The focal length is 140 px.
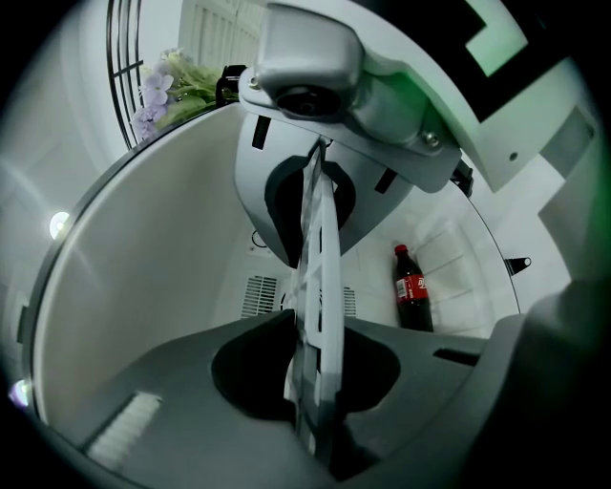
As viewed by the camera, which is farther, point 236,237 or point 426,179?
point 236,237

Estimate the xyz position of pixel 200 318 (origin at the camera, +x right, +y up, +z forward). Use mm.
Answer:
(-129, -94, 143)

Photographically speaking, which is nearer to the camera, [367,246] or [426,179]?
[426,179]

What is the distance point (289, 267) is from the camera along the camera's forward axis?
0.25 meters

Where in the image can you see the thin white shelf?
[321,286]

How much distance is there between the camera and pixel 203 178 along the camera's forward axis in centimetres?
11.6

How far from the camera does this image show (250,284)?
22.3 cm

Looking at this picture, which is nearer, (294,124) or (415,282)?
(294,124)

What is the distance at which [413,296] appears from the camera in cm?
22.2

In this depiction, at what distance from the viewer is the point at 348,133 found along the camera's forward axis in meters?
0.06

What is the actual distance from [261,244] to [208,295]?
12.6 cm

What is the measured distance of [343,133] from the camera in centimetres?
6.2

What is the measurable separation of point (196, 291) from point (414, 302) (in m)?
0.34

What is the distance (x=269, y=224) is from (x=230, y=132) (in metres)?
0.13

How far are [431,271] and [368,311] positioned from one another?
15.5 centimetres

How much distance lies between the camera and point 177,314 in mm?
100

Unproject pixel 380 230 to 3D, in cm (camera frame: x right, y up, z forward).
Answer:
(18.2, 2.9, 32.1)

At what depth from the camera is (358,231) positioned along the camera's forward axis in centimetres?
10.3
